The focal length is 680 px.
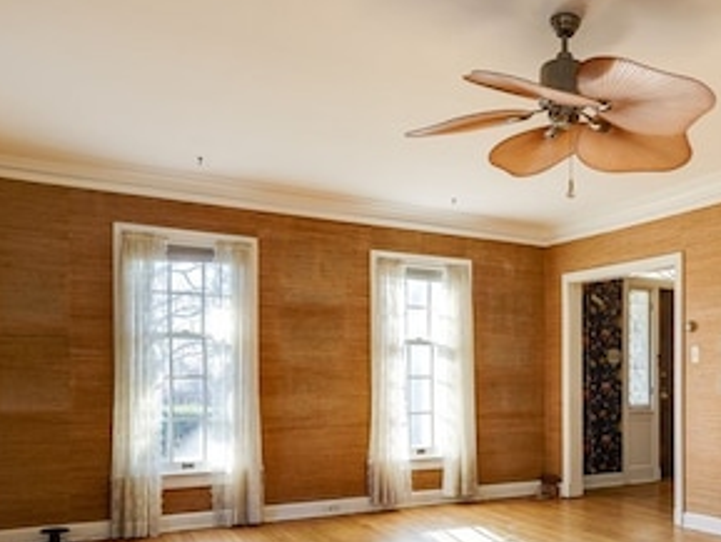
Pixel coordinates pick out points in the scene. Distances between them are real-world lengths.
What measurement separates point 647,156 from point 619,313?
499 cm

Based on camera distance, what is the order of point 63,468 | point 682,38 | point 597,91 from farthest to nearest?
point 63,468, point 682,38, point 597,91

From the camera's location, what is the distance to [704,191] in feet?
16.8

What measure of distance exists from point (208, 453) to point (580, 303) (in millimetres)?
3823

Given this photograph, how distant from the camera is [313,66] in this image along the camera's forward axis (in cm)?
379

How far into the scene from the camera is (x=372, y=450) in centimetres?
628

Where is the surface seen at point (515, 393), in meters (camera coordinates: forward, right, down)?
(6.96, 1.63, 1.29)

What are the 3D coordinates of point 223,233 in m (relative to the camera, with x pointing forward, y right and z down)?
(6.27, -1.06, -0.27)

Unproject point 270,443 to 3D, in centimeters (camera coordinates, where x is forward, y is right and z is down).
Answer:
(610, -73, 151)

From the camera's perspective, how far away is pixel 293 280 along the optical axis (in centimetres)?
636

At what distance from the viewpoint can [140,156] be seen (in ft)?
18.7

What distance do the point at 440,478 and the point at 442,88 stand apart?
4094mm

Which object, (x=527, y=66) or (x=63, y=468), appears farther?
(x=63, y=468)

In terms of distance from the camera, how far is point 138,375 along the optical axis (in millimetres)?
5819

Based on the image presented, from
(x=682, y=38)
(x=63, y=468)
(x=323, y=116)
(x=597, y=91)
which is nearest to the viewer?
(x=597, y=91)

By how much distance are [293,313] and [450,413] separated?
178cm

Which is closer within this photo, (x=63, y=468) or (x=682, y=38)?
(x=682, y=38)

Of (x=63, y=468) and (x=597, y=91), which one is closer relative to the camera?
(x=597, y=91)

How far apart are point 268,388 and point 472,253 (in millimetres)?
2404

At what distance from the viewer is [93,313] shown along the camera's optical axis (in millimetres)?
5929

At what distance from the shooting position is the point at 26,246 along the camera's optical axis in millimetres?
5870

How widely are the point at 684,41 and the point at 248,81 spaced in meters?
2.28

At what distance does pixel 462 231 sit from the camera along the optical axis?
6925mm
